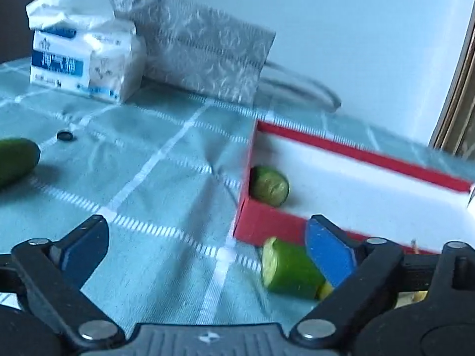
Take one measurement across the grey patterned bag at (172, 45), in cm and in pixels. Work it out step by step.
Actual span: about 12.7 cm
Edge pixels: (161, 82), (187, 1)
Span in the image = sqrt((187 - 161)^2 + (82 - 1)^2) = 85 px
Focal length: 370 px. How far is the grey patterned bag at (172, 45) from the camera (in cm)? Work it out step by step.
Distance = focal length * actual span / span in the image = 370 * 12.7 / 85 = 55.3 cm
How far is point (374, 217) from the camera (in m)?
0.330
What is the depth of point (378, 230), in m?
0.311
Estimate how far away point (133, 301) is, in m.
0.183
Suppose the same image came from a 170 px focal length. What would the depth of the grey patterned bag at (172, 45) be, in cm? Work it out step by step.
Distance = focal length * actual span / span in the image = 170 * 12.7 / 85 = 25.4 cm
